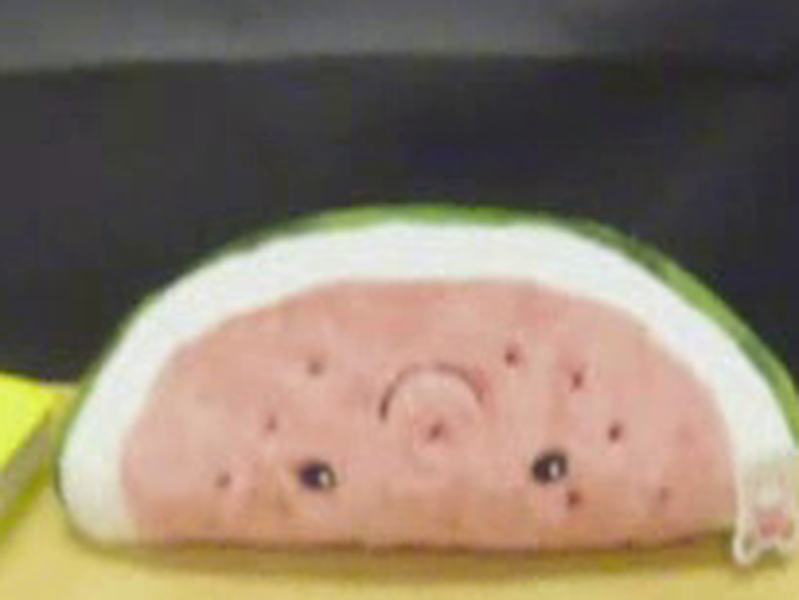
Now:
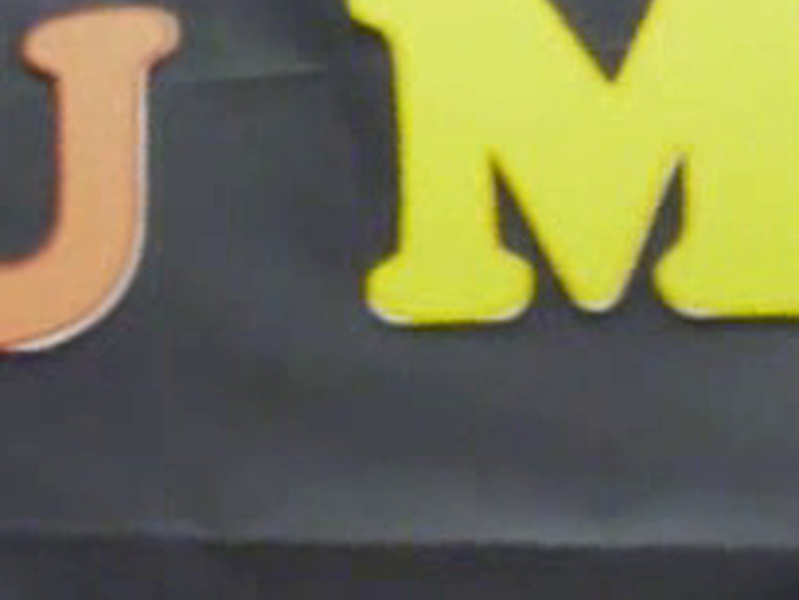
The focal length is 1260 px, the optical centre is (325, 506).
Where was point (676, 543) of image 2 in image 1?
[320, 65]
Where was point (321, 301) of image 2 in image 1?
out of view
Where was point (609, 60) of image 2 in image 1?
out of view
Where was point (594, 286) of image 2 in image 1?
out of view
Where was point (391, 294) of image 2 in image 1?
out of view
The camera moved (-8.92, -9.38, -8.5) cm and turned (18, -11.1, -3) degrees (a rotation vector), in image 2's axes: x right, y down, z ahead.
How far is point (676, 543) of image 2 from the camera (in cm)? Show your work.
In image 1: (320, 65)
Lens distortion: too large to triangulate
Estimated depth ~ 83.2 cm
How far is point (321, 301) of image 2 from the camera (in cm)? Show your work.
In image 1: out of view, so can't triangulate
Estimated depth ~ 89.5 cm
